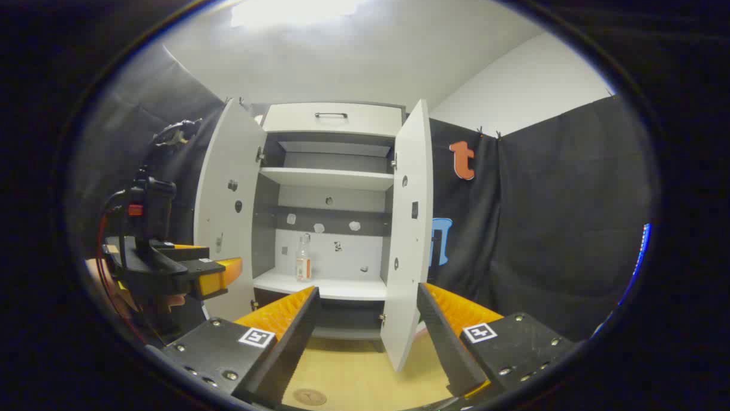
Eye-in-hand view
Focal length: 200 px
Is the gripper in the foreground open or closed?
It is open.
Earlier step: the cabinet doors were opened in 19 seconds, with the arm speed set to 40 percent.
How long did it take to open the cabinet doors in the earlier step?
Opening the cabinet doors took 19 seconds.
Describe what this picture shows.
A robot gripper with orange and black fingers faces a white cabinet with its two doors open and a clear bottle on a shelf, with dark curtains around it and another gripper at the left.
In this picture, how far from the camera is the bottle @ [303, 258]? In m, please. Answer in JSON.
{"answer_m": 0.693}
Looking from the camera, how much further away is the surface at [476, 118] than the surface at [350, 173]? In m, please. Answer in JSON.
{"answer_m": 0.872}
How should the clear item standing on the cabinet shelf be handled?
Grip it gently around the body and keep it upright, as it may be breakable.
